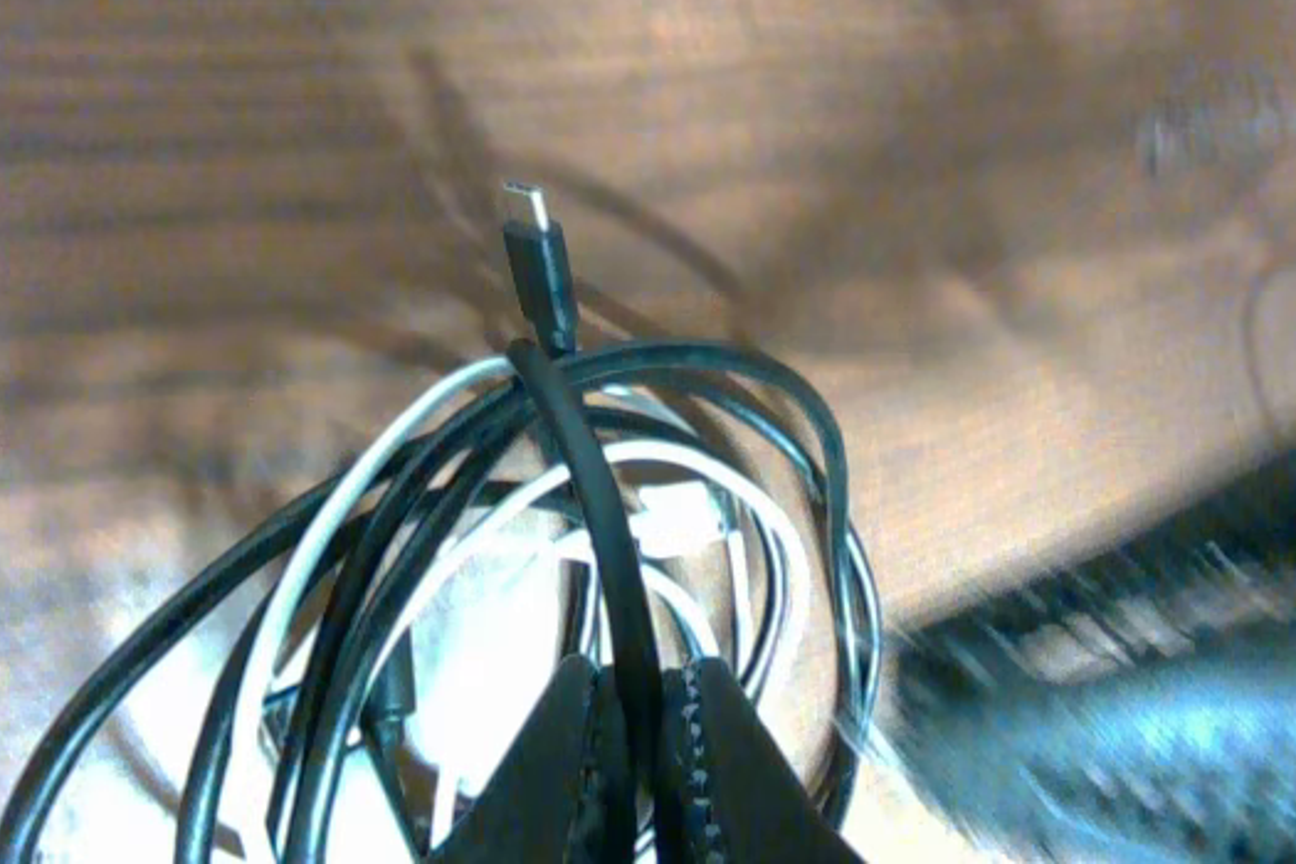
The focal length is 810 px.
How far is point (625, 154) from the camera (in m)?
0.171
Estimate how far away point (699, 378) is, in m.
0.181
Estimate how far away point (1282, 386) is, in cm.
27.2
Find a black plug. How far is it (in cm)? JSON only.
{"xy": [534, 238], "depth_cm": 15.7}
